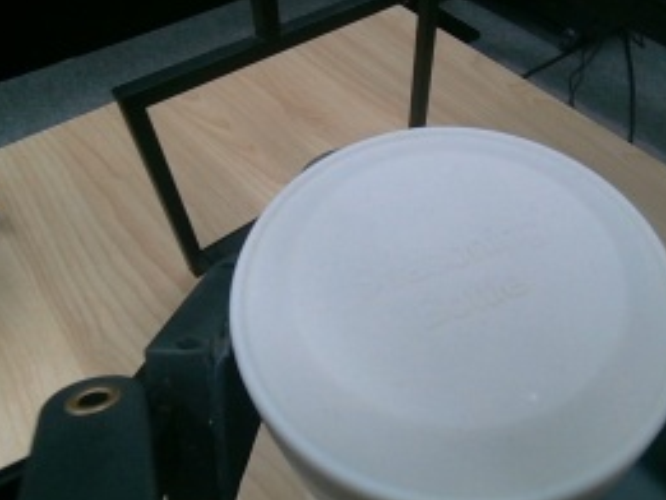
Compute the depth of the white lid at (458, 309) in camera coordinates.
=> Maybe 6.9 centimeters.
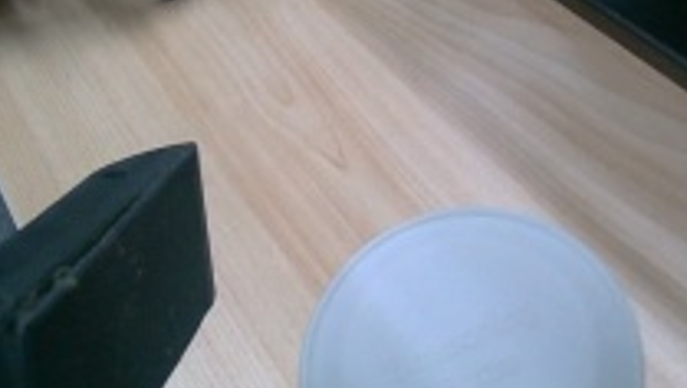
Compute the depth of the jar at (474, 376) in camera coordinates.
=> Maybe 10.2 centimeters.
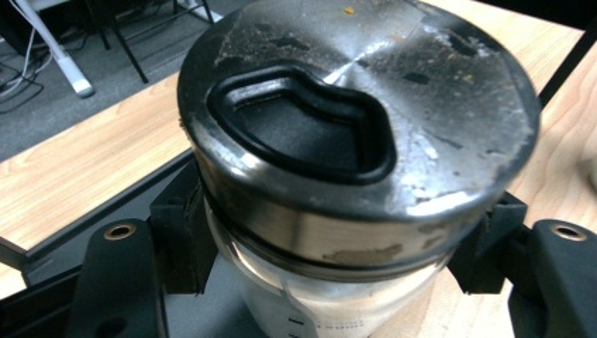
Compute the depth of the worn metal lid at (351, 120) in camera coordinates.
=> Maybe 6.0 centimeters.
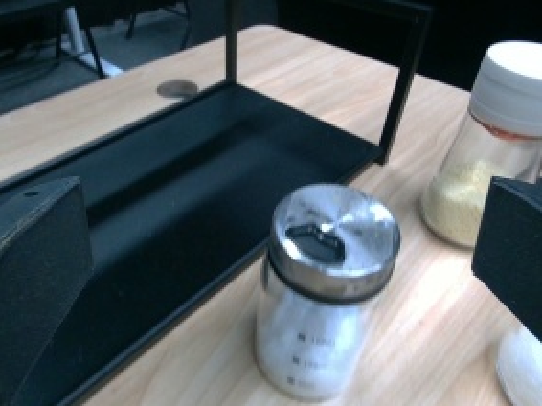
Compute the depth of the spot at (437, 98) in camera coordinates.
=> Maybe 44.7 centimeters.
